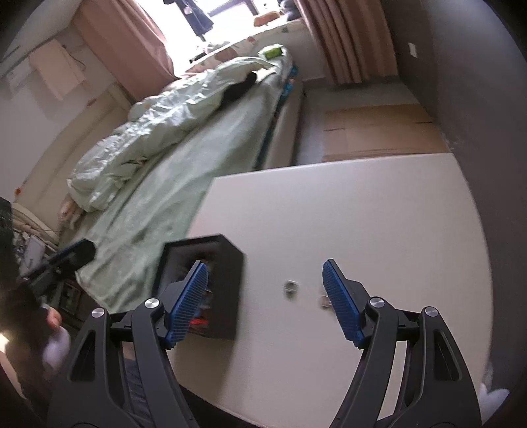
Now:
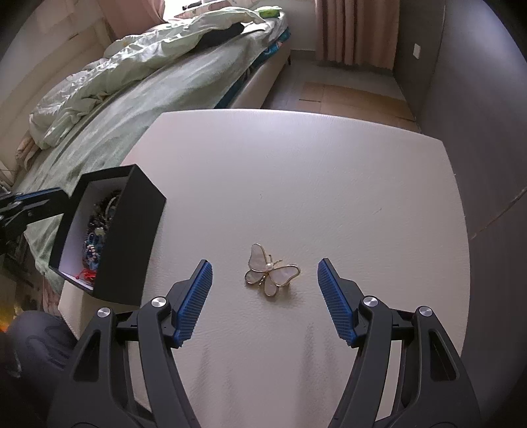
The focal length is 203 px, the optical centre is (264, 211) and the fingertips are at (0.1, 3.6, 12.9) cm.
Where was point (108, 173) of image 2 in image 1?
[193, 241]
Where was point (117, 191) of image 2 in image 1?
[200, 253]
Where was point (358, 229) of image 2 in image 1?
[392, 253]
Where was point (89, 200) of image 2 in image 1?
[174, 263]
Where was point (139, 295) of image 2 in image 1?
[234, 332]
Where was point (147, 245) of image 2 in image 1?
[236, 292]
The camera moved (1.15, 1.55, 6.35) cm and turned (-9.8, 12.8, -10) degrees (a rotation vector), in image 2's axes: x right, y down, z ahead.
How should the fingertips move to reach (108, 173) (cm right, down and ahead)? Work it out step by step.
In image 1: (193, 241)
Lens distortion: too large to triangulate
Estimated depth ≈ 15.9 cm
Right of the camera ≈ -15.8 cm
Down from the camera ≈ -3.9 cm
From the fingertips = (right, down, depth) − fingertips = (-15.8, -3.9, 15.9) − (0.1, 3.6, 12.9) = (-15.9, -7.5, 3.0) cm
Would closing now pinch that exact spot? no
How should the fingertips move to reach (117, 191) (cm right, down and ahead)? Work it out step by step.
In image 1: (200, 253)
Lens distortion: too large to triangulate
Estimated depth ≈ 17.9 cm
Right of the camera ≈ -16.1 cm
Down from the camera ≈ -2.2 cm
From the fingertips = (right, down, depth) − fingertips = (-16.1, -2.2, 17.9) − (0.1, 3.6, 12.9) = (-16.2, -5.8, 5.0) cm
Would closing now pinch that exact spot? no
